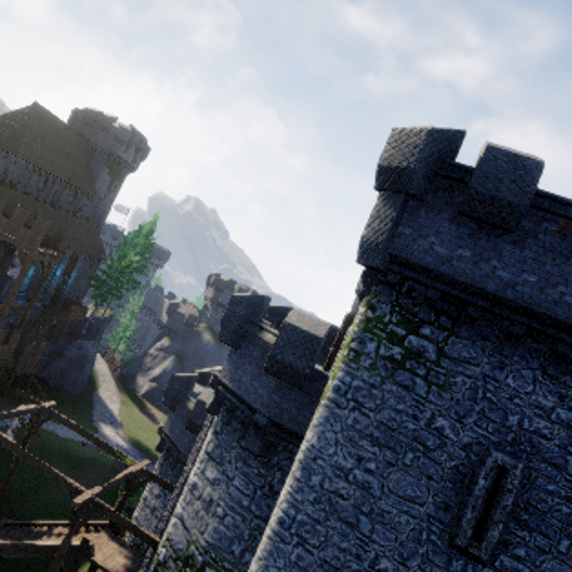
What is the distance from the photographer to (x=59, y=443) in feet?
147

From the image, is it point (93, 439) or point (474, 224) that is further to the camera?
point (93, 439)

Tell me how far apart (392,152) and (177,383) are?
892 inches

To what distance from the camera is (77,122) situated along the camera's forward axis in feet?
201

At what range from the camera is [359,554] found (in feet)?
52.1

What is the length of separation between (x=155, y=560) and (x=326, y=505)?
32.5ft

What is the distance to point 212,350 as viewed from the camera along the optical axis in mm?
76641

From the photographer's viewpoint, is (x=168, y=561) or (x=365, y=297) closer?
(x=365, y=297)

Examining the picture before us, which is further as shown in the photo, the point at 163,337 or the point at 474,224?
the point at 163,337

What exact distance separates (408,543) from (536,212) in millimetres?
8540

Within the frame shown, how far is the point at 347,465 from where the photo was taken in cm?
1604

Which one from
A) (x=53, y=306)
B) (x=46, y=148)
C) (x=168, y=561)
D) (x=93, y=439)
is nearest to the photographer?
(x=168, y=561)

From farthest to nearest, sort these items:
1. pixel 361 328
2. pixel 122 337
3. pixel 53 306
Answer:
1. pixel 122 337
2. pixel 53 306
3. pixel 361 328

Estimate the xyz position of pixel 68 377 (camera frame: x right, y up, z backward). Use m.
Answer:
(-22.26, -9.22, -58.20)

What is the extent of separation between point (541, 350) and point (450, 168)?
4.85 metres

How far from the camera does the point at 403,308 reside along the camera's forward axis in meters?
16.2

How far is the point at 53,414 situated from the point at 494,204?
24.4 m

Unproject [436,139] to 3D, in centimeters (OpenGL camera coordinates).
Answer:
(376, 387, -1558)

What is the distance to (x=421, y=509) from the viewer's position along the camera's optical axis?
1578cm

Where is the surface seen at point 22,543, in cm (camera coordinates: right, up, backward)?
(-1137, -1090, -2520)

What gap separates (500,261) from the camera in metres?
15.5

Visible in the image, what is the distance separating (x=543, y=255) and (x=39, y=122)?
47125 mm

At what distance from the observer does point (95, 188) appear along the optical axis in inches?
2399
